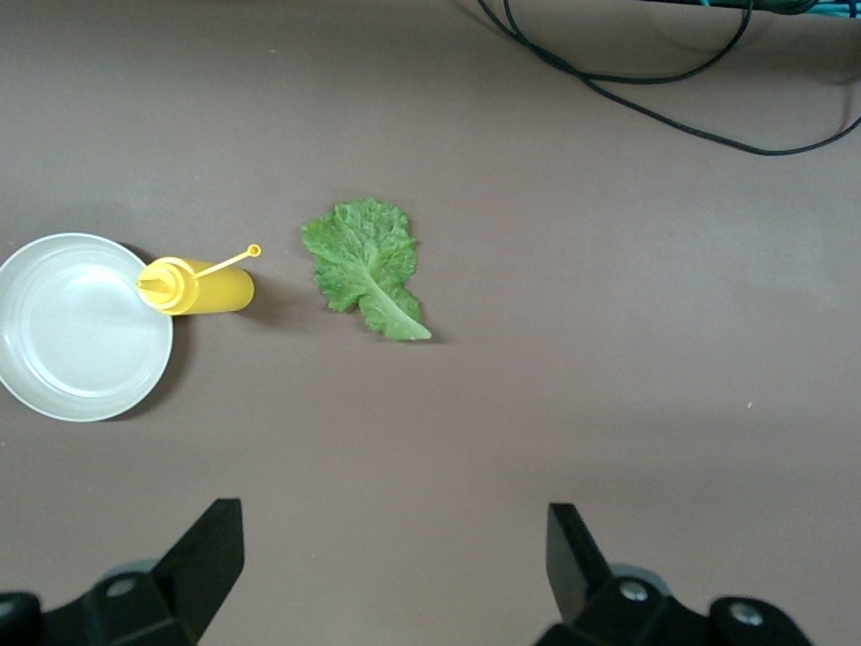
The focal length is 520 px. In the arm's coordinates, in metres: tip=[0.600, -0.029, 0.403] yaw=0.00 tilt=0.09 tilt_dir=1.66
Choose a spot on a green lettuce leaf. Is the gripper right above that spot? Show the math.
Green lettuce leaf: at (359, 245)
Where the gripper would land: (423, 370)
Offset right in the image ≈ -0.066 m
Offset up in the image ≈ 0.133 m
Image right, in the arm's axes = (cos(yaw), sin(yaw)) = (cos(0.00), sin(0.00)) = (1.000, 0.000)
Image up, in the arm's axes = (-sin(yaw), cos(yaw)) = (0.000, 1.000)
Move = offset right * image right + offset up * image up = -0.066 * (1.000, 0.000) + 0.133 * (0.000, 1.000) = (-0.066, 0.133) m
Target = tip + move = (0.600, -0.029) + (-0.066, 0.133) = (0.534, 0.104) m
Length of the move = sqrt((-0.066)^2 + 0.133^2) = 0.148 m
Lined up (within 0.02 m)? 0.148 >= 0.02, so no
